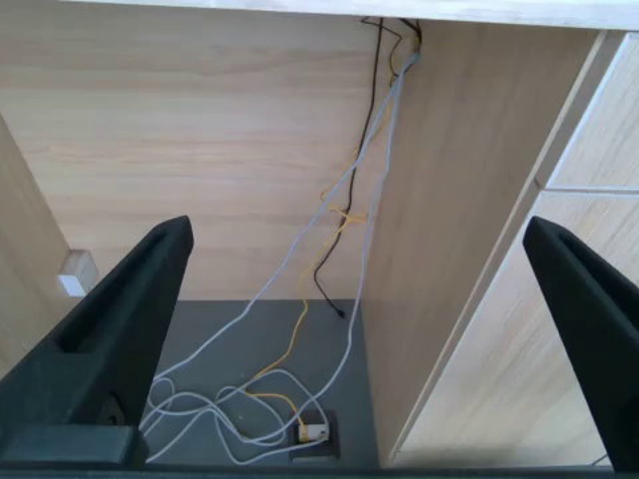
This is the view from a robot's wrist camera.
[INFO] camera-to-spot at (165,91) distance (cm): 82.8
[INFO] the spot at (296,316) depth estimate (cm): 120.8
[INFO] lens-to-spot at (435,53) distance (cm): 64.3
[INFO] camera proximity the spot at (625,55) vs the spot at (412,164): spot at (625,55)
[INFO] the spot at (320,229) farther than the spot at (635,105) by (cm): 75.9
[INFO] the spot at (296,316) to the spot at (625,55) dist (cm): 101.2
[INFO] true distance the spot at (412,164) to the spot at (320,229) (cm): 36.9
